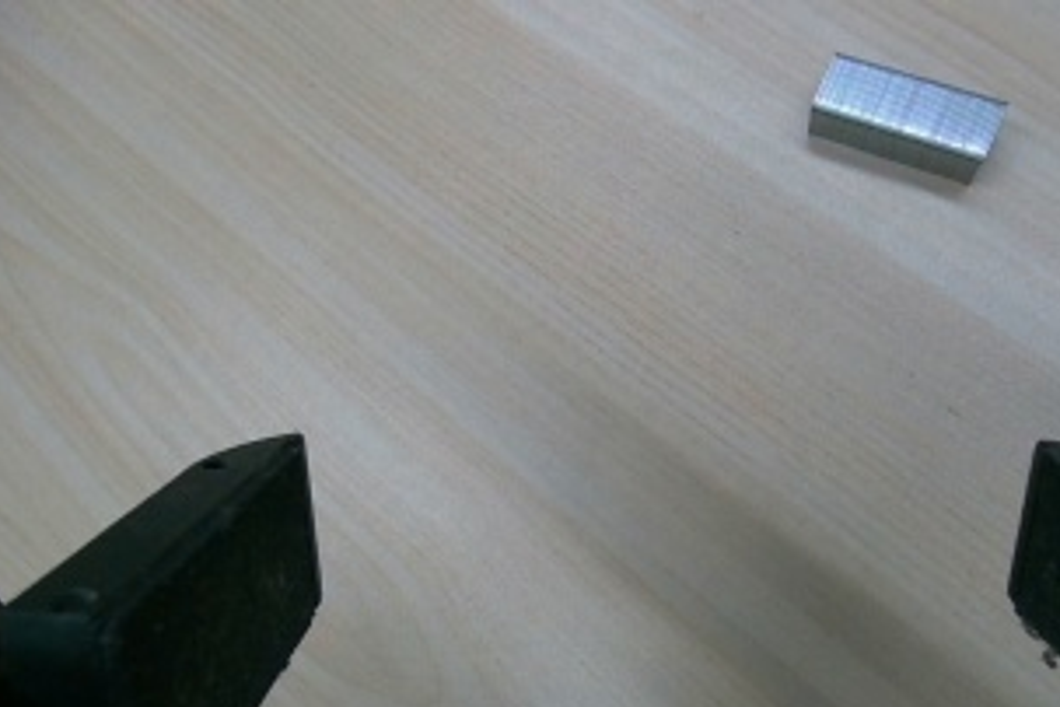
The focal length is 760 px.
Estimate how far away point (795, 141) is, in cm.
15.8
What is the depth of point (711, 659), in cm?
14.7
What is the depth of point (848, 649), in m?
0.142
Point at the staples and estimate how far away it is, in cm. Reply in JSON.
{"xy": [907, 113], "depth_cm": 14.3}
